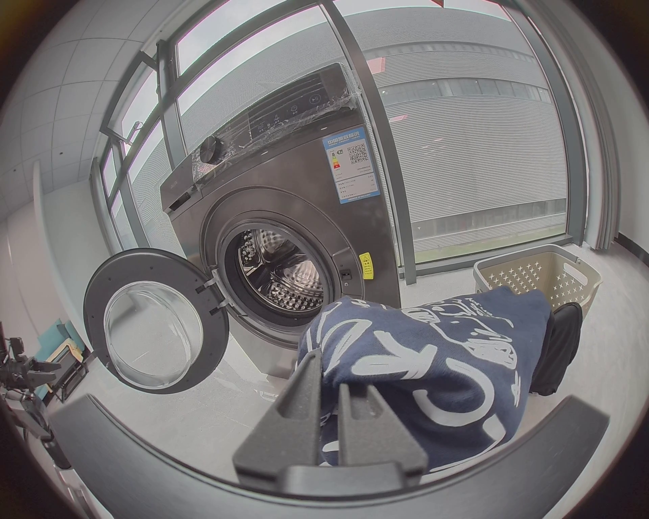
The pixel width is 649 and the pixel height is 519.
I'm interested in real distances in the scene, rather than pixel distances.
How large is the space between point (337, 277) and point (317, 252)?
0.07 metres

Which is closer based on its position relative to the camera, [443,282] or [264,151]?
[264,151]

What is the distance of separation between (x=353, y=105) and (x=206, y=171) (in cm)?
32.3

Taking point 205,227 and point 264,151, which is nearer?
point 264,151

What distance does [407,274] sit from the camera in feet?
3.25

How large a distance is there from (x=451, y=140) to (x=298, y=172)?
1000 millimetres

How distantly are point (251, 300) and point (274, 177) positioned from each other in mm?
389

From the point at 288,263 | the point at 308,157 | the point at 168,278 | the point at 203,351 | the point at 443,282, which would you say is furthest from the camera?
the point at 443,282

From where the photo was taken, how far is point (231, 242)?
40.4cm

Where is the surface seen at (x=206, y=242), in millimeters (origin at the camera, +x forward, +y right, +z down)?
(428, -331, -46)

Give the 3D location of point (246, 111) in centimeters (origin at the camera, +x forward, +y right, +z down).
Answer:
(25.2, -15.0, -27.9)

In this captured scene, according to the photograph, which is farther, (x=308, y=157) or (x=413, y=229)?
(x=413, y=229)

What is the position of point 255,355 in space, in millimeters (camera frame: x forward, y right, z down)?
(613, -280, 385)

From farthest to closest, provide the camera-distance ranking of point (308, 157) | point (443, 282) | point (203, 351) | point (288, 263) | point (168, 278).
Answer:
point (443, 282)
point (288, 263)
point (203, 351)
point (168, 278)
point (308, 157)

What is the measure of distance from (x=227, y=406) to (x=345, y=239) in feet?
2.75

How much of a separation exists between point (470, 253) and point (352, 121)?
3.916ft

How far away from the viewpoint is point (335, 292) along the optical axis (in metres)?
0.38

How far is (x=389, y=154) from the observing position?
751 millimetres

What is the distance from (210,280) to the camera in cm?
45.8

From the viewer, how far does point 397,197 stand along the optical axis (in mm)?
829

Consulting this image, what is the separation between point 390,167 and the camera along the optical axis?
776 mm

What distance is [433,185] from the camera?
2.857 feet

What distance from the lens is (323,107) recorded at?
21.6 centimetres
